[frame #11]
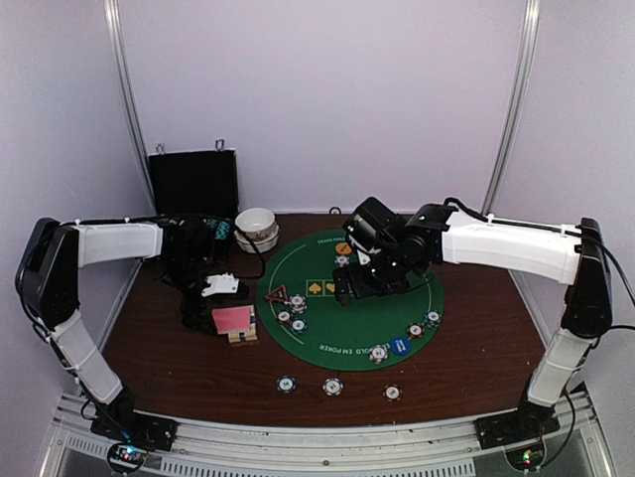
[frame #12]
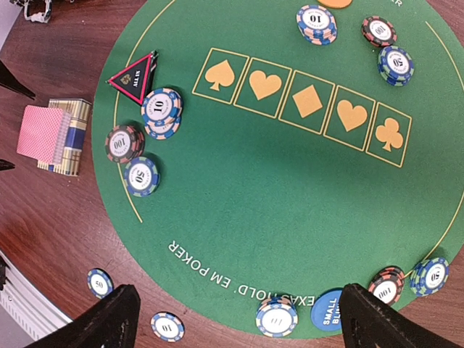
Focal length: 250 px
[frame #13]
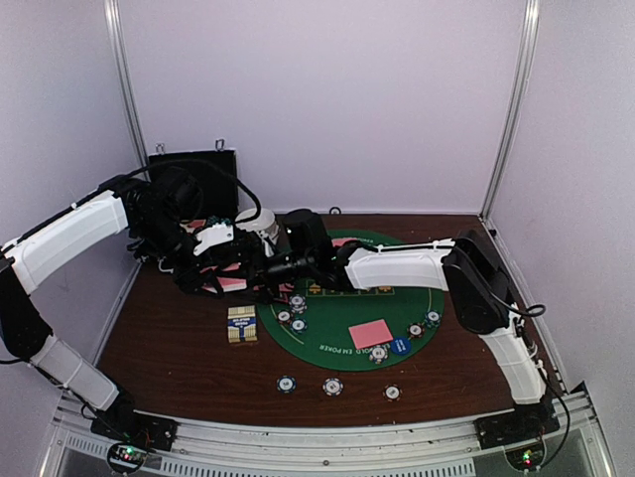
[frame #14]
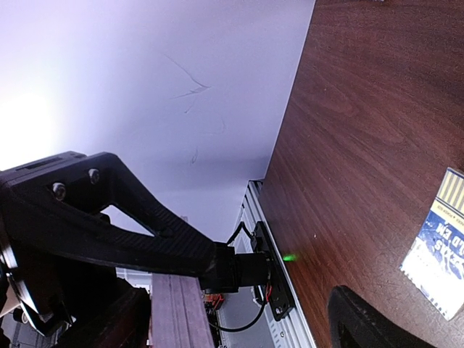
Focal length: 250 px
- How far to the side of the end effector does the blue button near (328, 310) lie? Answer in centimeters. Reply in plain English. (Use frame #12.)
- 9.0 centimeters to the right or so.
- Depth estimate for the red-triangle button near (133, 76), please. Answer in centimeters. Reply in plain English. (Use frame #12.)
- The depth is 23.8 centimeters.
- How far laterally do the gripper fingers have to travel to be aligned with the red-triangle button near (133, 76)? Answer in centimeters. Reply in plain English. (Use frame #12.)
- 11.4 centimeters to the left, more or less.
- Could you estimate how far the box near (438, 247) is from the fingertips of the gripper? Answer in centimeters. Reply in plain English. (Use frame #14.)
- I'd put it at 14.8 centimeters.
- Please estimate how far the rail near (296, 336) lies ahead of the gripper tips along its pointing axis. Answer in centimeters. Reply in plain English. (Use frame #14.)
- Approximately 12.8 centimeters.
